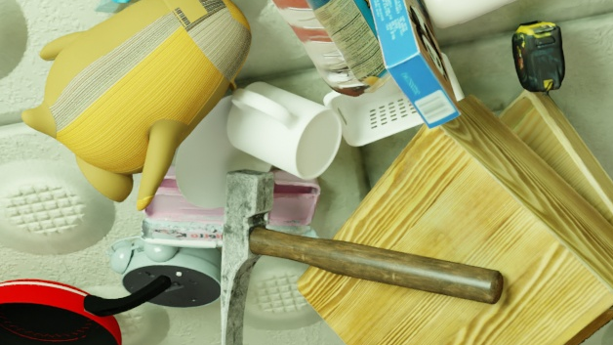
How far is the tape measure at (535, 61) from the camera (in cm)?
88.4
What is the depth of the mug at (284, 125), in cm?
88.3
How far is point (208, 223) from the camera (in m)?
0.96
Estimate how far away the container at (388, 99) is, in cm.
91.2
